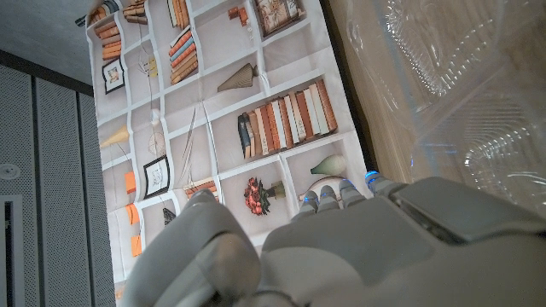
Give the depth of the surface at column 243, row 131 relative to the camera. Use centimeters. The depth is 53.8 centimeters.
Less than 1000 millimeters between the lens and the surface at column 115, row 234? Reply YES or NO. YES
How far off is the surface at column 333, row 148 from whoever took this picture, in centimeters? Estimated at 45.7 centimeters.
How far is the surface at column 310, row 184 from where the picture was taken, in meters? 0.478 meters from the camera.
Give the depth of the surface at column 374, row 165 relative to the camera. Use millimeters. 454 millimeters or so.
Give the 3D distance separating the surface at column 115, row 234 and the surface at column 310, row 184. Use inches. Around 25.8 inches, point to point.
